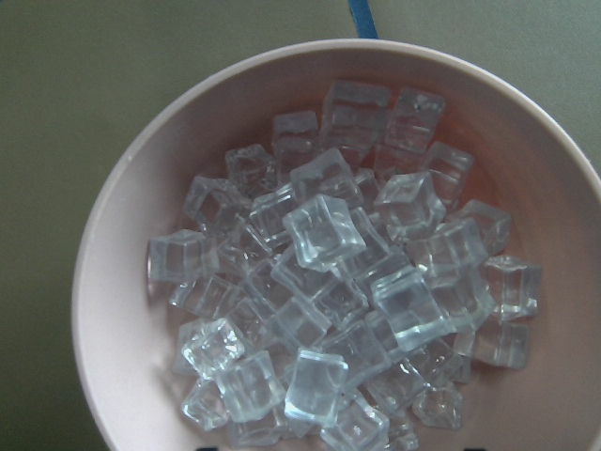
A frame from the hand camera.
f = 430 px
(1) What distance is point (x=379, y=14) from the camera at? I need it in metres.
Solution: 0.240 m
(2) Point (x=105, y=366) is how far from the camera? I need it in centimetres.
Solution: 17.0 cm
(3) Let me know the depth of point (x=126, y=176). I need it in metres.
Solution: 0.157 m
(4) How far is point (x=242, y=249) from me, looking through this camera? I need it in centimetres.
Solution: 20.2 cm
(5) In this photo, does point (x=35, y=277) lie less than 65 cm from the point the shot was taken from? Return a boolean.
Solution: True
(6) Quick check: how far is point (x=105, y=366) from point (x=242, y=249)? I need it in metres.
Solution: 0.074 m
